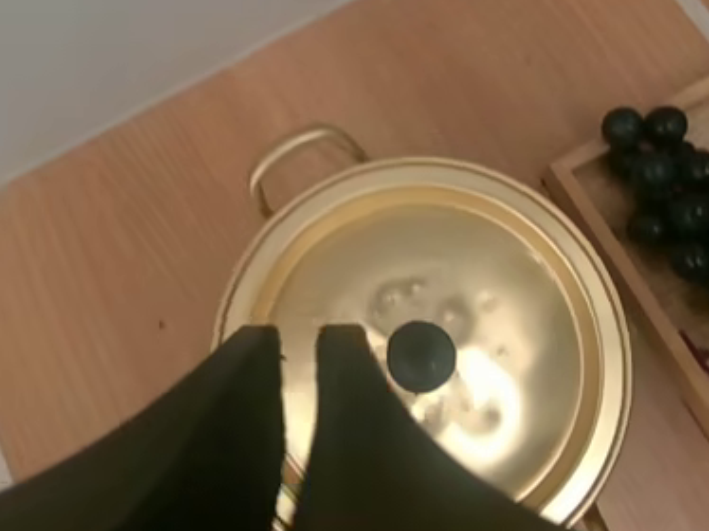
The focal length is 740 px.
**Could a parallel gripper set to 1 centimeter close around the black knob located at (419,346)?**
No.

